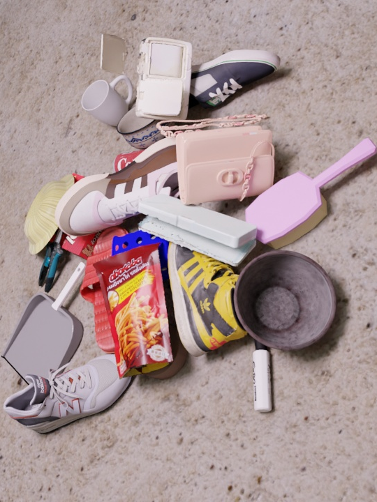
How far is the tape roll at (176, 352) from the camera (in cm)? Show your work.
Edges: (175, 327), (149, 377)
Actual size across the line of sight ≈ 9.5 cm
Apparent size = √((175 − 149)² + (377 − 327)²) = 56 px
Focal length ≈ 640 px
Depth = focal length × actual size / apparent size = 640 × 9.5 / 56 = 108.6 cm
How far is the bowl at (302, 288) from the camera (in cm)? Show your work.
Edges: (233, 300), (336, 300)
Actual size across the line of sight ≈ 15.1 cm
Apparent size = 336 − 233 = 103 px
Depth = focal length × actual size / apparent size = 640 × 15.1 / 103 = 93.8 cm
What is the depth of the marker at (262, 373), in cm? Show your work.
Edges: (261, 344), (263, 413)
Actual size across the line of sight ≈ 10.4 cm
Apparent size = √((263 − 261)² + (413 − 344)²) = 69 px
Depth = focal length × actual size / apparent size = 640 × 10.4 / 69 = 96.5 cm
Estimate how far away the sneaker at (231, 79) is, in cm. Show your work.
Edges: (190, 96), (279, 57)
Actual size across the line of sight ≈ 18.0 cm
Apparent size = √((279 − 190)² + (96 − 57)²) = 97 px
Depth = focal length × actual size / apparent size = 640 × 18.0 / 97 = 118.8 cm
